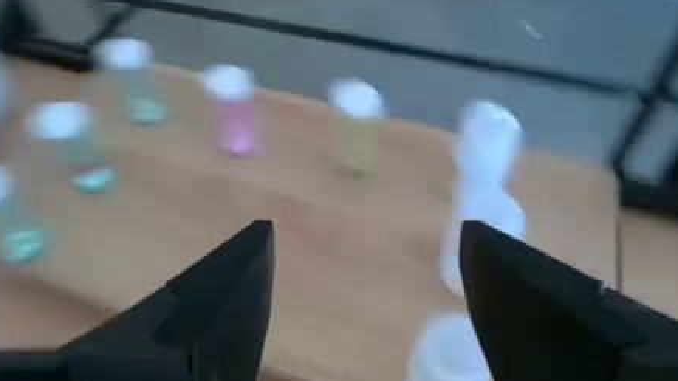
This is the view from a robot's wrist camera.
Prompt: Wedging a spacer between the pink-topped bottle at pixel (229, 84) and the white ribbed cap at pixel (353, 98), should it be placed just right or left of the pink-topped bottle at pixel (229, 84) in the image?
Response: right

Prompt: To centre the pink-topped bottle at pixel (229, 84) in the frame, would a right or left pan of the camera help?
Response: left

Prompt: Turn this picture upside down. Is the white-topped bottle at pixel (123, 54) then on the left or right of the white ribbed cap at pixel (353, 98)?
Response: right

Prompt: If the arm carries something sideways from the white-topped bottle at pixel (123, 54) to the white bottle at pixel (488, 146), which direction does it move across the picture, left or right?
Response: right

